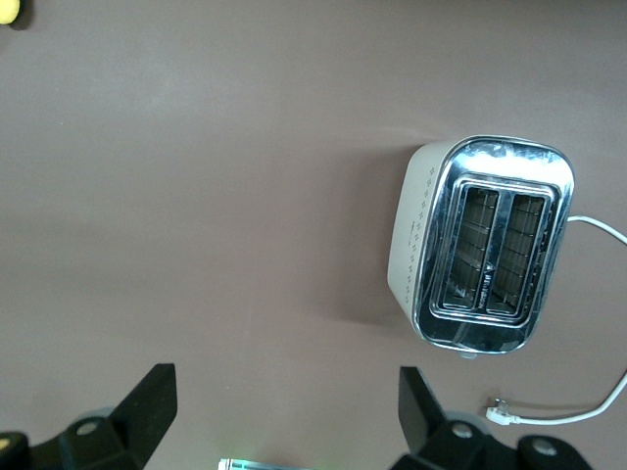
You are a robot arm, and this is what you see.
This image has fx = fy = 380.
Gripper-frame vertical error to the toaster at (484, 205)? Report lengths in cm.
Go 6.4 centimetres up.

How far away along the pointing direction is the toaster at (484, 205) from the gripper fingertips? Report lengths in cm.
About 28.1 centimetres along the axis.

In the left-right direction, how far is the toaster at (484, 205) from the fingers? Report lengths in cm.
Best guess: 20.9 centimetres right.

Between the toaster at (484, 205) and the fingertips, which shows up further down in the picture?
In the picture, the fingertips appear further down.

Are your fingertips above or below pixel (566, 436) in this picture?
In the picture, the fingertips are above pixel (566, 436).

